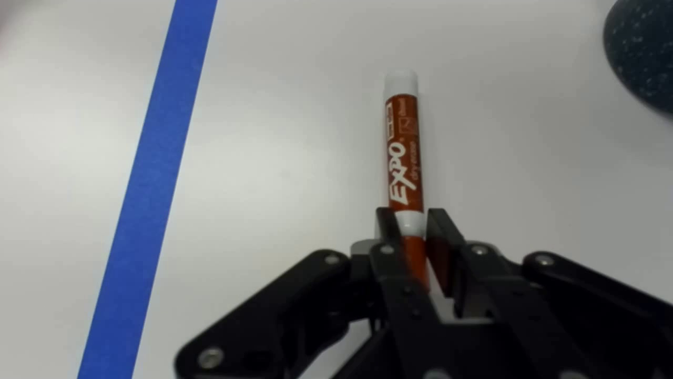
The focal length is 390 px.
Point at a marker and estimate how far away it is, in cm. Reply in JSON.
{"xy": [400, 90], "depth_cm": 19.9}
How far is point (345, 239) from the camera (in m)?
0.197
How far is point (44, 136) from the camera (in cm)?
20.2
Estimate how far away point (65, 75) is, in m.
0.211
